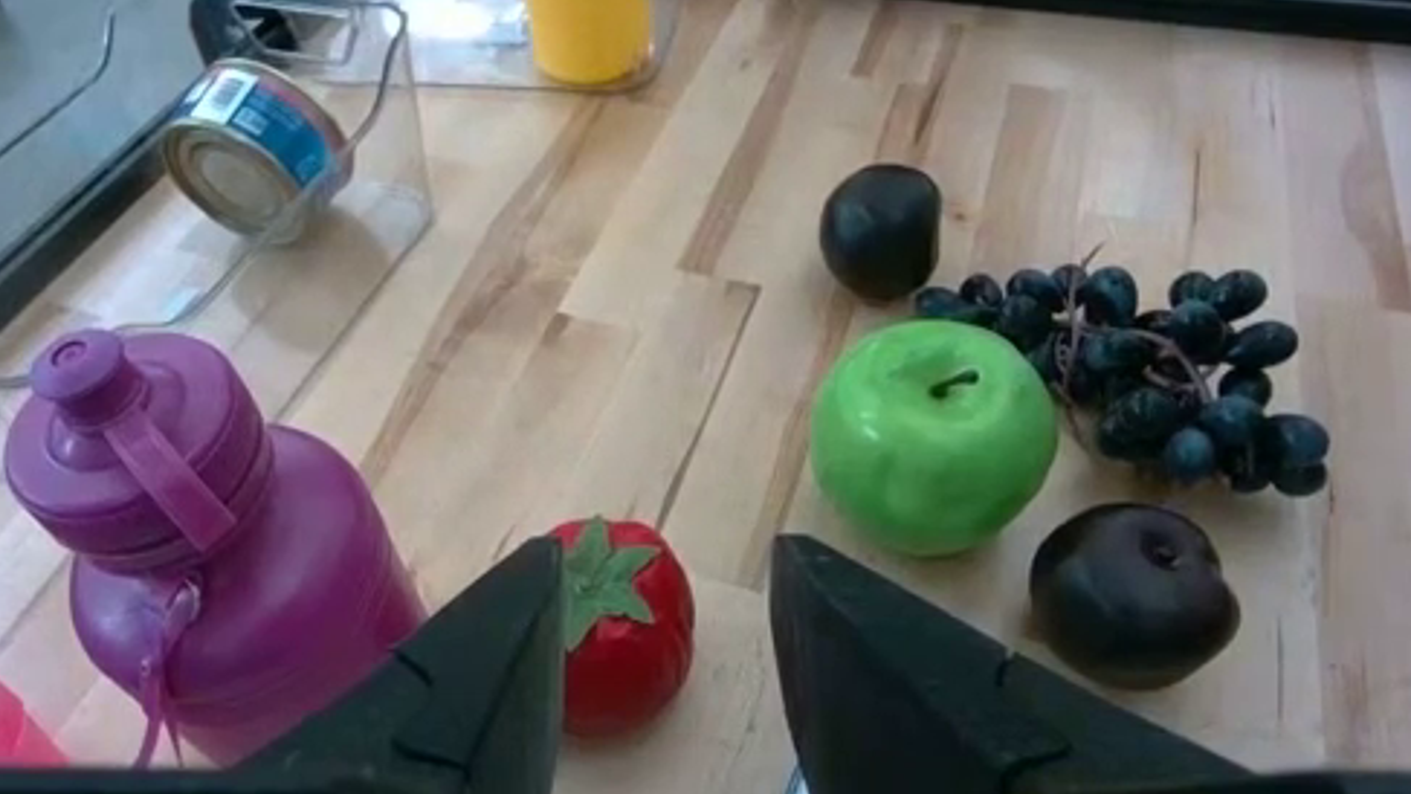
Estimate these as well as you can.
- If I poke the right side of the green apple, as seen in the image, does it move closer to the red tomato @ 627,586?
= yes
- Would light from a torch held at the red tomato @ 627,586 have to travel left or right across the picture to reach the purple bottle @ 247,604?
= left
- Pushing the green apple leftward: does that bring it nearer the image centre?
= yes
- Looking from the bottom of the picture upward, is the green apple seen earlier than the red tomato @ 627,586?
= no
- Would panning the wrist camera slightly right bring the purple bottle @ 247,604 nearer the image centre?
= no
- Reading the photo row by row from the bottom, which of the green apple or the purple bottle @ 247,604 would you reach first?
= the purple bottle
